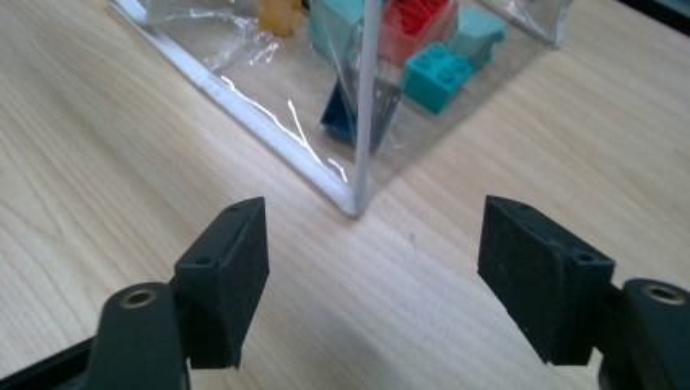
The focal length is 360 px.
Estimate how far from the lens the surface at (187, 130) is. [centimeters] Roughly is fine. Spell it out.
Seventeen centimetres
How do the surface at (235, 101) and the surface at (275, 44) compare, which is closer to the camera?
The surface at (235, 101)
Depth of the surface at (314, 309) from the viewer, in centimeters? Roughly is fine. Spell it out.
Fourteen centimetres
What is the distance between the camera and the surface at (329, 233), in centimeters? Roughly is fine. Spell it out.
Sixteen centimetres
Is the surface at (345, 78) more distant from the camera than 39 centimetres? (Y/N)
N
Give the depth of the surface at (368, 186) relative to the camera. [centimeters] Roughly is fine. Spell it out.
Eighteen centimetres
